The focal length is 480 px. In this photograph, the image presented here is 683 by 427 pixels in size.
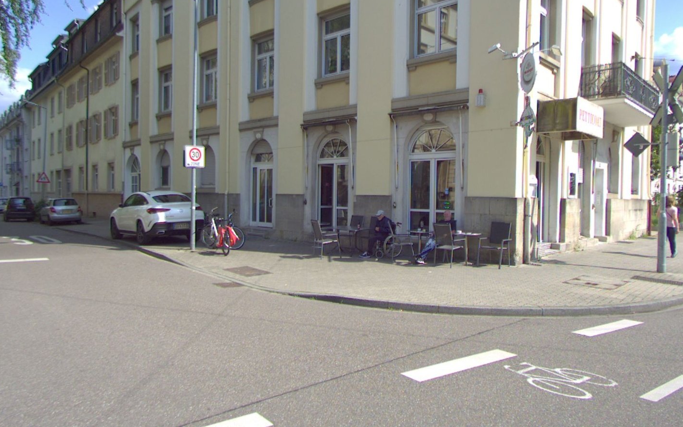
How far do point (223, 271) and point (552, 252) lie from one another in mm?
8559

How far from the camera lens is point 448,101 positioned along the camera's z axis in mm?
12548

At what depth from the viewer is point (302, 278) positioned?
32.0 ft

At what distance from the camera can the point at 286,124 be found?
1657 cm

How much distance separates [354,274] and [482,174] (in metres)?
4.27

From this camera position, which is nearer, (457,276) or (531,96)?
(457,276)

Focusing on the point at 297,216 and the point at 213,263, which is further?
the point at 297,216

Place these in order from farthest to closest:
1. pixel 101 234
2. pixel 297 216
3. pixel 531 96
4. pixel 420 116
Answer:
pixel 101 234 → pixel 297 216 → pixel 420 116 → pixel 531 96

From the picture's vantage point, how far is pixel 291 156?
16.4m

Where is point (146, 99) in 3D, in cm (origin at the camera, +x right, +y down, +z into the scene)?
(-965, -543, 2311)

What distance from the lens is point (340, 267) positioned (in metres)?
11.0

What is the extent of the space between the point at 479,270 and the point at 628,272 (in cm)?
322

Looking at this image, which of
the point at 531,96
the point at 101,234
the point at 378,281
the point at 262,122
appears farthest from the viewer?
the point at 101,234

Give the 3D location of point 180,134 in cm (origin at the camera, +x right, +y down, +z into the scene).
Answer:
(-725, -343, 2111)

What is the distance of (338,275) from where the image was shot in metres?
10.1

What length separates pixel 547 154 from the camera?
1389 centimetres

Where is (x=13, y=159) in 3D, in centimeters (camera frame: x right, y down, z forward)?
(-4001, -633, 5639)

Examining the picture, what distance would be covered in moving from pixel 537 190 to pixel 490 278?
148 inches

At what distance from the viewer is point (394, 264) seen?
11.4 metres

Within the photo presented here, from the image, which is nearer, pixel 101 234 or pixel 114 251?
pixel 114 251

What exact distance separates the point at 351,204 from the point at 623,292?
8000 millimetres

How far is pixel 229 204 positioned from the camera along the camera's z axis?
1866cm

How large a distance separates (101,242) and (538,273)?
14109mm
